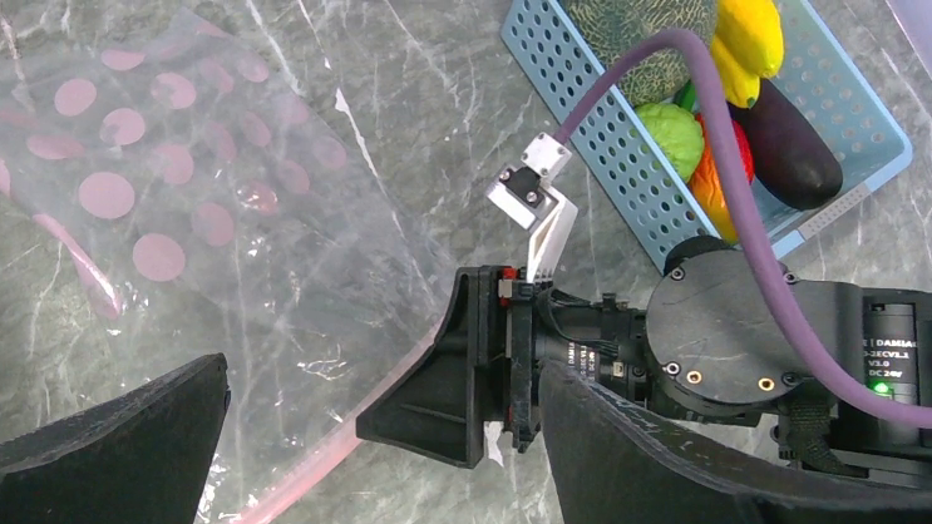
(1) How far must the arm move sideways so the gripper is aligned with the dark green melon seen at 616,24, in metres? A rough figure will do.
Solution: Just about 0.16 m right.
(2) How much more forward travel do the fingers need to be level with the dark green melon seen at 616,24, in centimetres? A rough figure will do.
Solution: About 32 cm along the axis.
